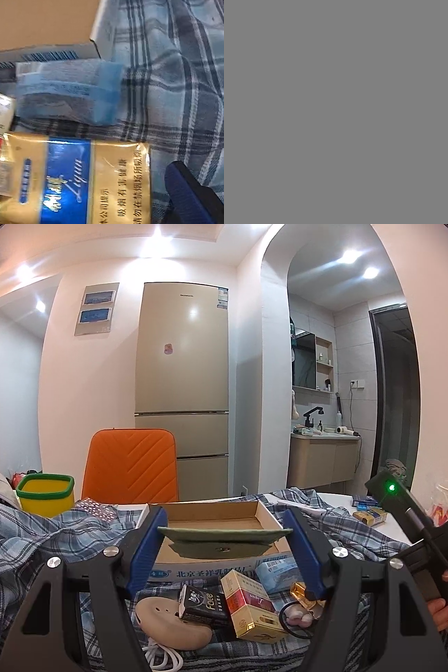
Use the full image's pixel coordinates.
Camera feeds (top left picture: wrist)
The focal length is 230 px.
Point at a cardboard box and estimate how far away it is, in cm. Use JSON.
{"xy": [104, 4], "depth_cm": 16.1}
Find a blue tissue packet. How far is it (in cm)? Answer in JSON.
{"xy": [67, 90], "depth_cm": 14.1}
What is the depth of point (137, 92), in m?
0.154
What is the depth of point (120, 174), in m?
0.118
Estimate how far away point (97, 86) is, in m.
0.139
